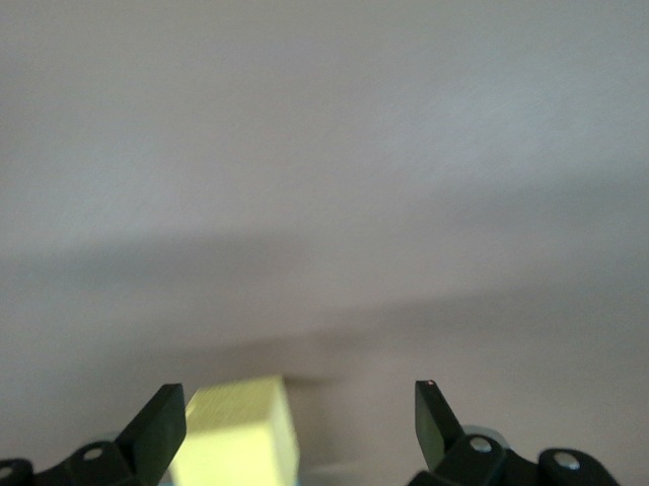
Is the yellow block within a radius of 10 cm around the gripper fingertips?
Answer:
yes
